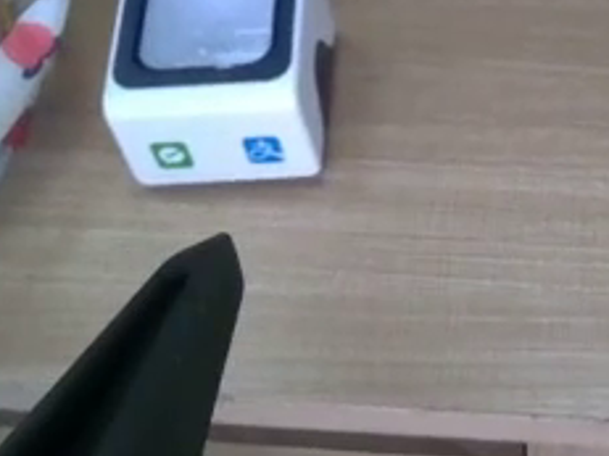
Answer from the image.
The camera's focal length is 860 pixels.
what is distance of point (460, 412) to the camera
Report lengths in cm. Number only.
36.8
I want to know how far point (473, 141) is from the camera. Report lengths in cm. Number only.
44.9
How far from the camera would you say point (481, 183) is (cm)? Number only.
43.2
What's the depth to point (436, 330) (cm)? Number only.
39.0
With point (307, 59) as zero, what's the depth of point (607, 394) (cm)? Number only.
-8.8
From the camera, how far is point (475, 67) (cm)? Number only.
47.9
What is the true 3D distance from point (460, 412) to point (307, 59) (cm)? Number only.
19.0
